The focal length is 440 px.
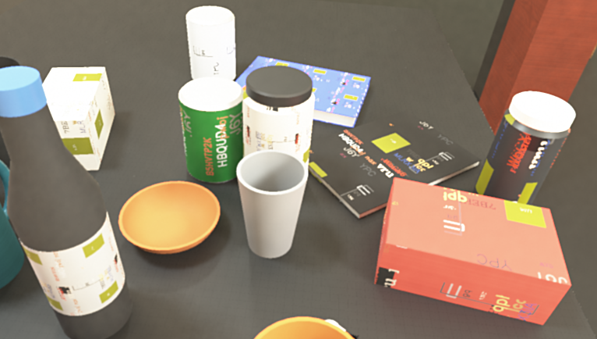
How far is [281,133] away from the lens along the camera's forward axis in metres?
0.465

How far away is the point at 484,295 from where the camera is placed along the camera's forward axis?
41.4cm

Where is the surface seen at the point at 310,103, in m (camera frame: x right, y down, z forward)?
(0.013, -0.070, 0.470)

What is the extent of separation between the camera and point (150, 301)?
16.12 inches

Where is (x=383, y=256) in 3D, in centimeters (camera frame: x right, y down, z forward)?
(7.9, 8.1, 41.6)

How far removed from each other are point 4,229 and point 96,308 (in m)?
0.129

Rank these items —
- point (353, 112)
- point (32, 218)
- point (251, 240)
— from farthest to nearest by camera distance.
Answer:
1. point (353, 112)
2. point (251, 240)
3. point (32, 218)

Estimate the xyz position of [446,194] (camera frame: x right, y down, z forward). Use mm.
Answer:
(154, 26, 464)

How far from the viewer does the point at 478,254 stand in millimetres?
401

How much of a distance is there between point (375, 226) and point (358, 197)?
0.042 meters

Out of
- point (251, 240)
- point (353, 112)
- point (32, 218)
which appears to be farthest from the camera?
point (353, 112)

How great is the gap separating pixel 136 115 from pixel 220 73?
151 mm

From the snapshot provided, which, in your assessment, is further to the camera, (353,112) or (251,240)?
(353,112)

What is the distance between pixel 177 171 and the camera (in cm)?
55.9

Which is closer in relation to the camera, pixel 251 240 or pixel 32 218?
pixel 32 218

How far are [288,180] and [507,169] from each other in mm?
244

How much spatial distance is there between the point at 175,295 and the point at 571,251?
1650mm

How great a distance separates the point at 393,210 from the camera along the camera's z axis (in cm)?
43.9

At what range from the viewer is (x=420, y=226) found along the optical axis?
423 millimetres

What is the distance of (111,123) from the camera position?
2.070 feet

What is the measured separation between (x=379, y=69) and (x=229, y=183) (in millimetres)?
418

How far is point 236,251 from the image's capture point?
0.463 metres
